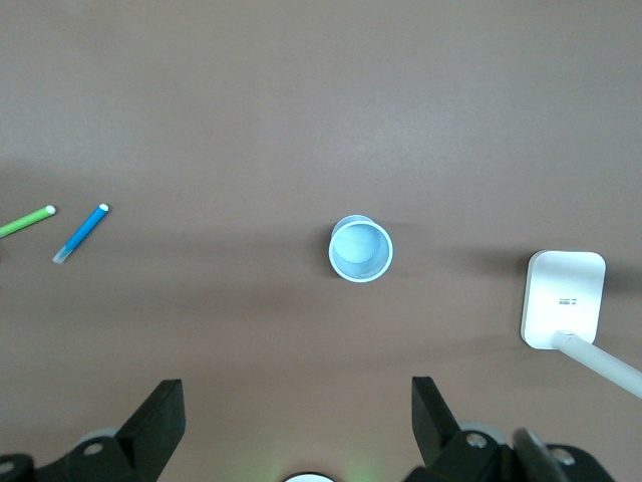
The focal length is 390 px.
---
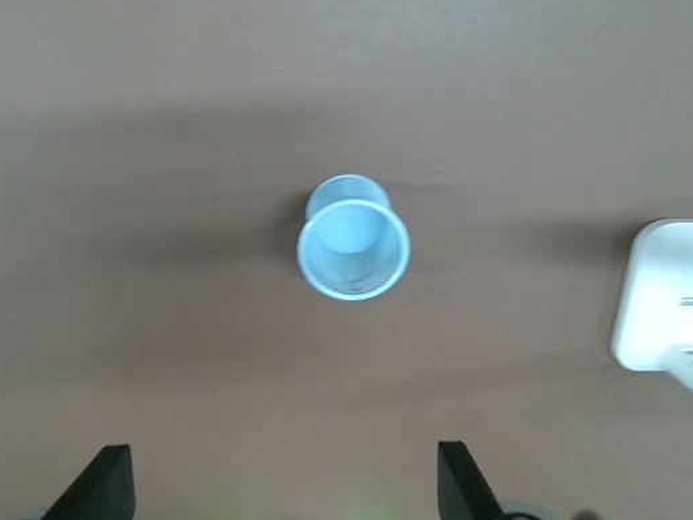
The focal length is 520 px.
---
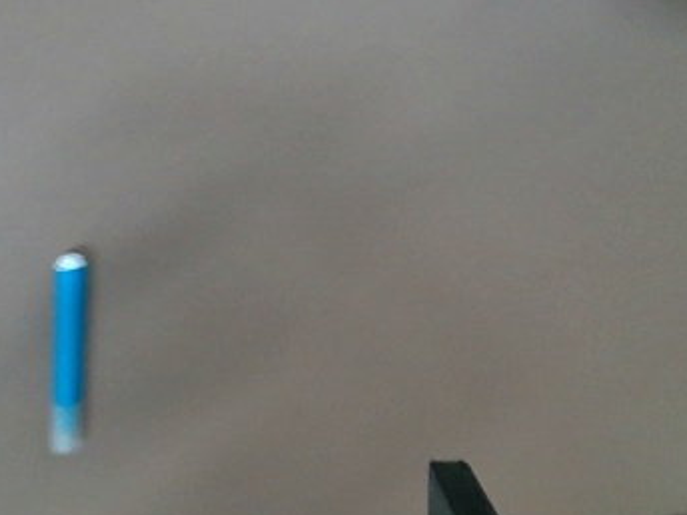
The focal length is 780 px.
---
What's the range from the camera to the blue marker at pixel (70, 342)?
I'd say 451 mm.
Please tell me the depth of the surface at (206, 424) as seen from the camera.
About 493 mm from the camera.
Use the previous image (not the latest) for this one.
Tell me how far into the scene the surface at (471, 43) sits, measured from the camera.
Looks like 462 mm.
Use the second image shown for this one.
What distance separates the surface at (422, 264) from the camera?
That's 538 mm.
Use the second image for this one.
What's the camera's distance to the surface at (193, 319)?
Maybe 553 mm.
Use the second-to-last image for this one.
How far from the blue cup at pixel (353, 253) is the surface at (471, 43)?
The distance is about 220 mm.
